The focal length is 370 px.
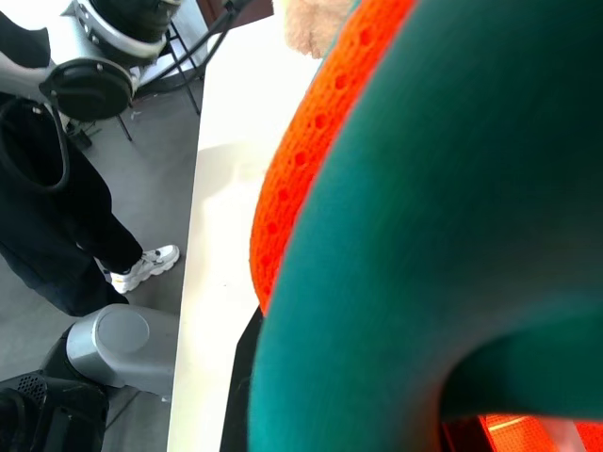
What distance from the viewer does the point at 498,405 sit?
0.08m

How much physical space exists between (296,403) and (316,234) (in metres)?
0.03

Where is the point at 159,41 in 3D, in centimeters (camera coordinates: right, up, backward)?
(-11.4, 15.3, -30.6)

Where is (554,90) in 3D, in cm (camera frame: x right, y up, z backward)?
(3.7, 1.9, -5.3)

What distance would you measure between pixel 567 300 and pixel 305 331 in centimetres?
4.7

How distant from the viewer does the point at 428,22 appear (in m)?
0.05

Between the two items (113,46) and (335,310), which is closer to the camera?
(335,310)

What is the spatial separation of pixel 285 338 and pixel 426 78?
47 mm

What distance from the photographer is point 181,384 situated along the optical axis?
0.769ft

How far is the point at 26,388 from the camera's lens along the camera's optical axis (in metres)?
0.31

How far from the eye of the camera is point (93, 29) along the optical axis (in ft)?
0.92

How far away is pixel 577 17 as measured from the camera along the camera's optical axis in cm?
4.9

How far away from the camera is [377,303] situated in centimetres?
6.2

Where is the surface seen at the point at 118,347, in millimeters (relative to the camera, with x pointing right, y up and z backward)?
(-184, -126, -380)

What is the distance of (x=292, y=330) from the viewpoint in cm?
6.3

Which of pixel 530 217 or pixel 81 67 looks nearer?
pixel 530 217

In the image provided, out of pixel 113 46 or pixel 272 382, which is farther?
pixel 113 46

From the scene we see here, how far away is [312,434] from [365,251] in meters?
0.04

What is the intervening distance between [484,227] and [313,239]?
0.092 ft

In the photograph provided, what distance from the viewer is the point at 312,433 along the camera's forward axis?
0.07 meters
